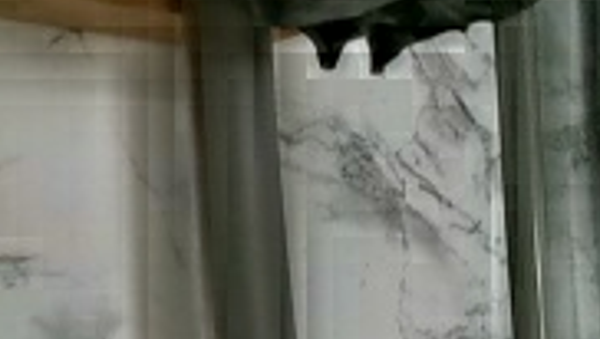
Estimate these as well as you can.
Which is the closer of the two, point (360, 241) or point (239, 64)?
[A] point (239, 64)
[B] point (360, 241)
A
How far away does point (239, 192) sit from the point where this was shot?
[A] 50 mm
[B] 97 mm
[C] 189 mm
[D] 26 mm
C
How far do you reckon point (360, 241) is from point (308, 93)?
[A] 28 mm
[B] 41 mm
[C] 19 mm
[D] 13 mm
B
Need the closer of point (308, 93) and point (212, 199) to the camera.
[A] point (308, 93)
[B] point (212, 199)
B
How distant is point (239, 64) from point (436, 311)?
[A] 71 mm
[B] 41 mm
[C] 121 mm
C
